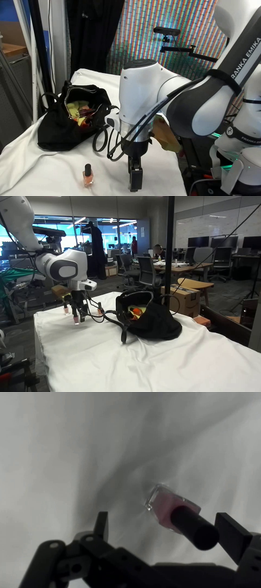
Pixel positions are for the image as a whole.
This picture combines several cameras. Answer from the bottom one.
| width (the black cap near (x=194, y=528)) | 0.7 inches |
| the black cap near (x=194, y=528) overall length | 1.5 inches |
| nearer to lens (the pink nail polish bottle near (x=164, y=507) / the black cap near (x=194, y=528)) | the black cap |
